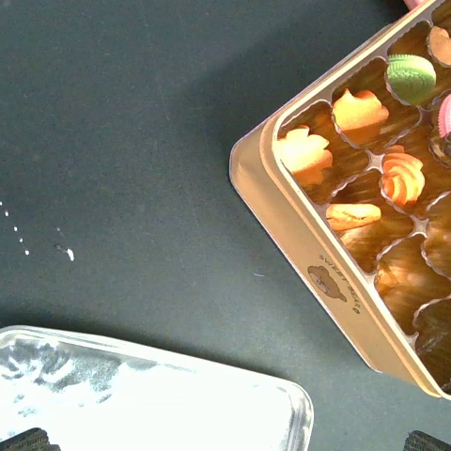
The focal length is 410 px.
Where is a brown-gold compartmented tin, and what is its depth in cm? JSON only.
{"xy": [429, 281], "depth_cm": 22.9}
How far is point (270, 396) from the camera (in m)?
0.237
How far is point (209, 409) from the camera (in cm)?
22.4
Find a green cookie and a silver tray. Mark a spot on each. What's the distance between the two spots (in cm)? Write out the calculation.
Green cookie: pixel (410, 69), depth ≈ 22.6 cm
Silver tray: pixel (114, 394), depth ≈ 20.6 cm
Offset in the image plane ≈ 23.4 cm
Depth offset = 22.6 − 20.6 = 2.0 cm
Total distance = √(offset in the image plane² + depth offset²) = √(23.4² + 2.0²) = 23.5 cm
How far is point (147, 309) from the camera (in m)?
0.218
